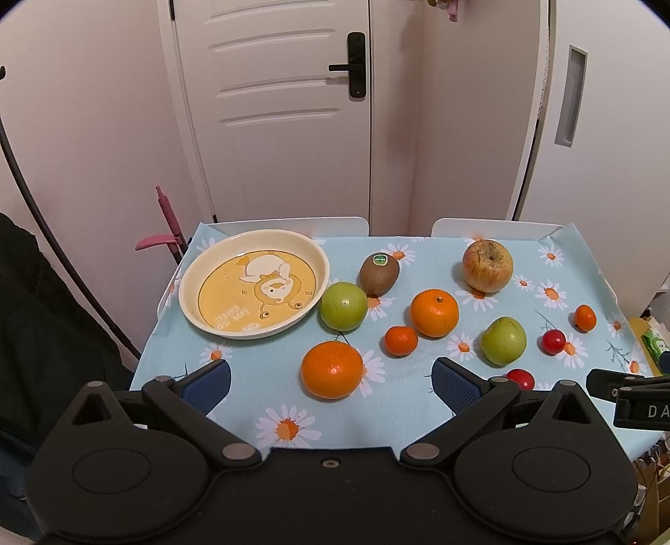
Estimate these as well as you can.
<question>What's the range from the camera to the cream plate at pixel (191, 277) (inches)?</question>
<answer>It's 15.9 inches away.</answer>
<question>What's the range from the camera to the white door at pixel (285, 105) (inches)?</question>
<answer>It's 42.6 inches away.</answer>
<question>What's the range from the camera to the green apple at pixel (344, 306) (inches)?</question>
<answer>It's 13.2 inches away.</answer>
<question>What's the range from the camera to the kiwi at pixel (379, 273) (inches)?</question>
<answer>It's 15.2 inches away.</answer>
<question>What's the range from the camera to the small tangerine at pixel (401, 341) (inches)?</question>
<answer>It's 12.5 inches away.</answer>
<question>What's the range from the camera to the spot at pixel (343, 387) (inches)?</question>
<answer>It's 11.0 inches away.</answer>
